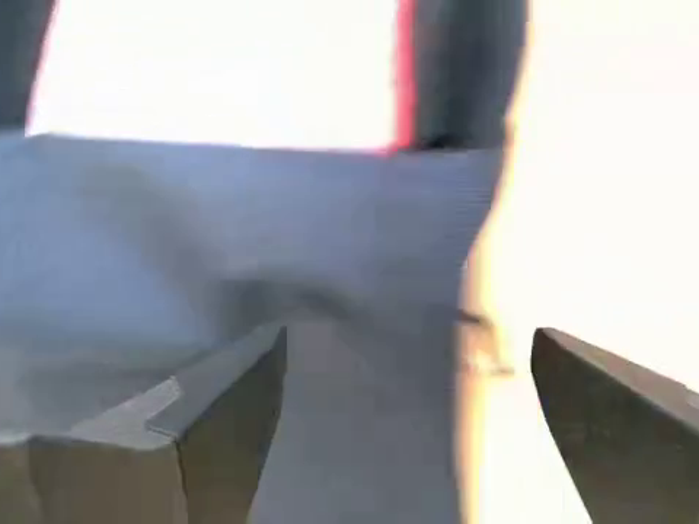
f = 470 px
Operator: For this image, determine the depth of point (568, 64). Report lengths in inches. A rough figure will do.
Robot: About 10 inches
Operator: I'm trying to tell which is farther from the camera, point (492, 428) or point (564, 373).
Robot: Point (492, 428)
Operator: Along the viewing direction, how far away is point (610, 77) in inches? A rough figure will do.
Robot: About 10 inches
Operator: I'd like the distance from the camera to point (112, 93). Report lengths in inches. A rough figure will do.
Robot: About 12 inches
Operator: I'd like to know the distance between point (492, 428) and point (613, 293). Report lengths in inches. A rough figure will do.
Robot: About 4 inches
